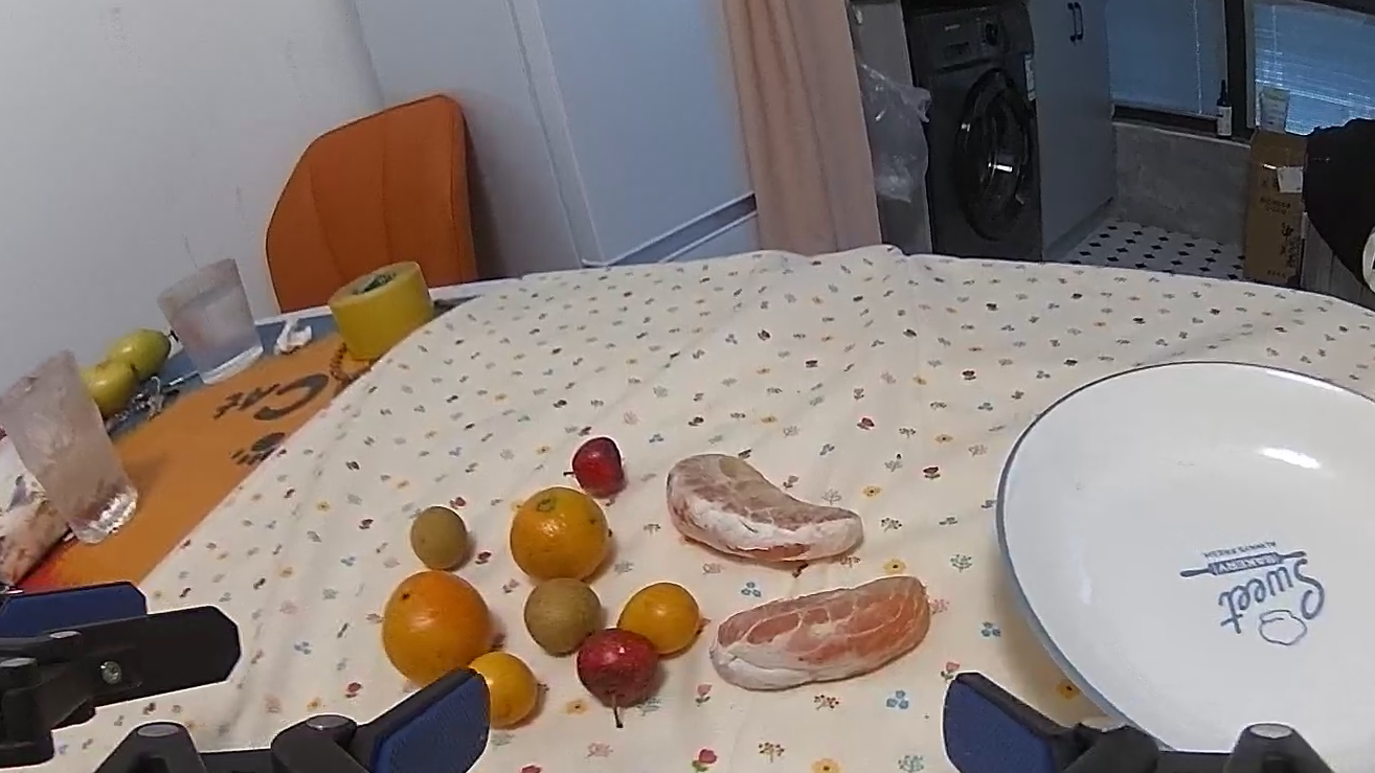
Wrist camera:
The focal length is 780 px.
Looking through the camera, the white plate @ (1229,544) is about 9.5 in away.
